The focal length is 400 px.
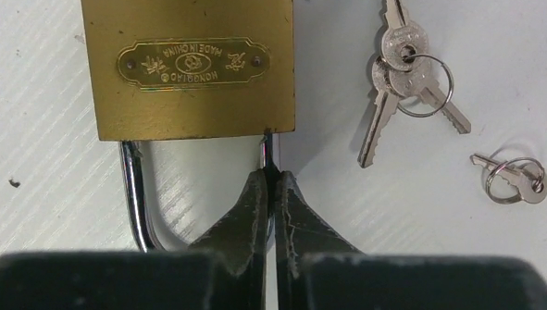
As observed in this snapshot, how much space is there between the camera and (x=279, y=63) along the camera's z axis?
12.4 cm

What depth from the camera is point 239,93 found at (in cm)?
12.6

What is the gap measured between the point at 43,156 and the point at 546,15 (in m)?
0.19

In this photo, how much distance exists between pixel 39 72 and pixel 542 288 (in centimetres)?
15.3

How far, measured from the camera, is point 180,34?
11.9cm

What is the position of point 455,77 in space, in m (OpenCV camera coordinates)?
(0.069, -0.029, 0.149)

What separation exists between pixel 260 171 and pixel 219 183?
0.02 m

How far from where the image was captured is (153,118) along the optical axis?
0.13 m

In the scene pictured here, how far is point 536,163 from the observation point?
154 mm

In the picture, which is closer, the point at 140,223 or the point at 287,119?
the point at 287,119

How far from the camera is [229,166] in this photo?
0.15 m

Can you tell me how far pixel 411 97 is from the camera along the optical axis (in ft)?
0.49

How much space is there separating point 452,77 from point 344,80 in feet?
0.14

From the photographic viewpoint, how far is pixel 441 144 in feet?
0.51

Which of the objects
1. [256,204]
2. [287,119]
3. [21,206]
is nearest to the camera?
[256,204]

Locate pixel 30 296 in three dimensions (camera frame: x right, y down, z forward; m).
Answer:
(-0.020, 0.012, 0.033)

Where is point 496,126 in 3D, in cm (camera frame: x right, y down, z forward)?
(8.8, -1.1, 15.5)

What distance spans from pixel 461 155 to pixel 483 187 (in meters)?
0.02

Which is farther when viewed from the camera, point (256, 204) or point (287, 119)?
point (287, 119)

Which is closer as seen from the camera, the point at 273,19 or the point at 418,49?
the point at 273,19

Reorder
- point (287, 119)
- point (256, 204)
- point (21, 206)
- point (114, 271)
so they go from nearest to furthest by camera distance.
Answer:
point (114, 271) < point (256, 204) < point (287, 119) < point (21, 206)

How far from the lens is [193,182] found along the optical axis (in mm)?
153
